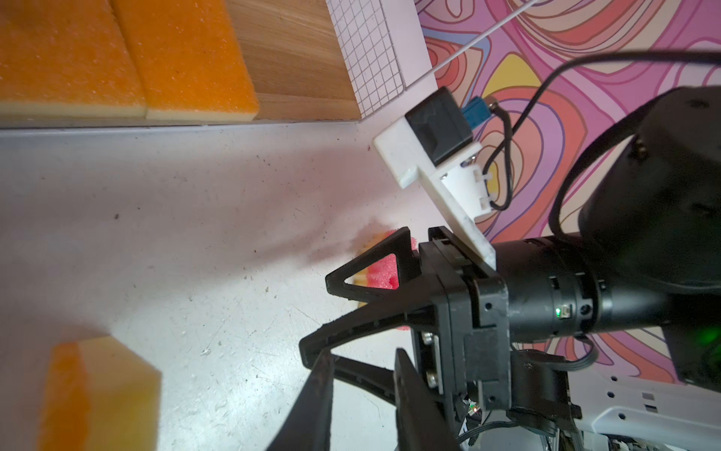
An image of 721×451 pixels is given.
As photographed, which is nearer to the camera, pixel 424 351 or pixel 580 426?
pixel 424 351

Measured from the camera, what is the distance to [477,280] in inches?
4.49

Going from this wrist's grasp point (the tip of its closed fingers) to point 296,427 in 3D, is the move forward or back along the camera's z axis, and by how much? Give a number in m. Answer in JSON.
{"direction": "back", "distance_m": 0.033}

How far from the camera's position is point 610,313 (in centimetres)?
13.3

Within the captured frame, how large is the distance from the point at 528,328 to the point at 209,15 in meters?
0.280

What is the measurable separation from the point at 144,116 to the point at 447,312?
0.654 ft

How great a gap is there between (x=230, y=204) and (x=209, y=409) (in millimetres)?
134

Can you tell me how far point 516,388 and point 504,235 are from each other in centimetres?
37.3

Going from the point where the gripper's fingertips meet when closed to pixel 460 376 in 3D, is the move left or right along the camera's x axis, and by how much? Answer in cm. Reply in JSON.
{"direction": "right", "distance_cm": 4.3}

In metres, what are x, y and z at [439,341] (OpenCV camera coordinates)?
(0.033, 0.048, 0.108)

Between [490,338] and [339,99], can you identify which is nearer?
[490,338]

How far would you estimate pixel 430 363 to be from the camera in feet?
0.395

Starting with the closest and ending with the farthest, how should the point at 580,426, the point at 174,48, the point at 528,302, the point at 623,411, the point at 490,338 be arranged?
the point at 490,338 → the point at 528,302 → the point at 174,48 → the point at 623,411 → the point at 580,426

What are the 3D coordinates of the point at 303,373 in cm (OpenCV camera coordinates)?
(-5.2, 12.5, 22.1)

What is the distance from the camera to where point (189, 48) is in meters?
0.166

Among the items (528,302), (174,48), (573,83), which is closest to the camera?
(528,302)

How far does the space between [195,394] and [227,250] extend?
90 mm

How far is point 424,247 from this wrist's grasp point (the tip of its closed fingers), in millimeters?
84

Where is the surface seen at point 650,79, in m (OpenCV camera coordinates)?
(0.473, -0.218, 0.413)

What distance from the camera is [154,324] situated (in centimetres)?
15.6

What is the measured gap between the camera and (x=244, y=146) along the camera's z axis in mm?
217

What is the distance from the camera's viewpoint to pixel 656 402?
0.849 feet

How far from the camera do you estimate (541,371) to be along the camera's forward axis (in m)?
0.315

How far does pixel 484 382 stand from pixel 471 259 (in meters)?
0.054

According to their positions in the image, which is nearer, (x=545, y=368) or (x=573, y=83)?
(x=545, y=368)

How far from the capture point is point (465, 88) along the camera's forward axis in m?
0.591

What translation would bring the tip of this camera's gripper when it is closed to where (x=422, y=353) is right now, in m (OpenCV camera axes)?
(0.029, 0.009, 0.027)
